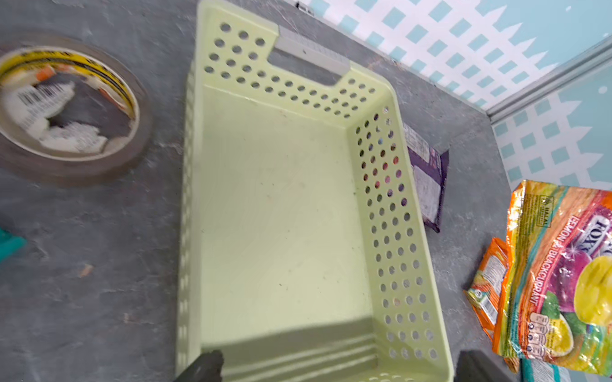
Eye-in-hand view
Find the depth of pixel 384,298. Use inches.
12.2 in
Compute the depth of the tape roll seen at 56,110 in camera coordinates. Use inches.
8.8 in
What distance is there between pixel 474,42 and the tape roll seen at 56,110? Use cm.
63.4 cm
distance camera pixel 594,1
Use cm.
49.0 cm
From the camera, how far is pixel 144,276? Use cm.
23.1 cm
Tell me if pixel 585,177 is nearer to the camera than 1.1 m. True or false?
True
